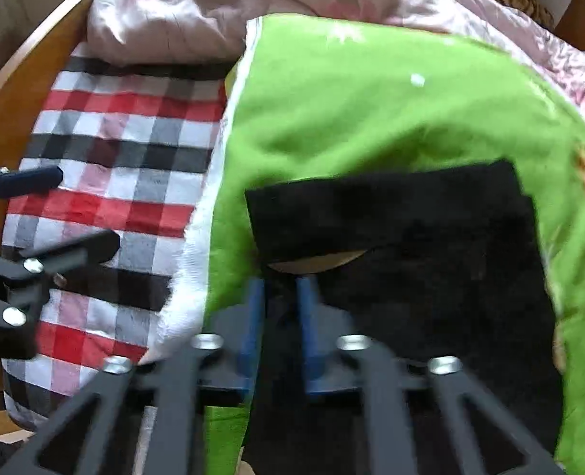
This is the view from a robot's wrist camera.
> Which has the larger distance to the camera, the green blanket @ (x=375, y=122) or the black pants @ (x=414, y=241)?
the green blanket
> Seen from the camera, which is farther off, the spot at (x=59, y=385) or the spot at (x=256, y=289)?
the spot at (x=59, y=385)
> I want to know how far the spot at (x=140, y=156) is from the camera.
~31.4 cm
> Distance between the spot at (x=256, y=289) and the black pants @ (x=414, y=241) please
~6.5 cm
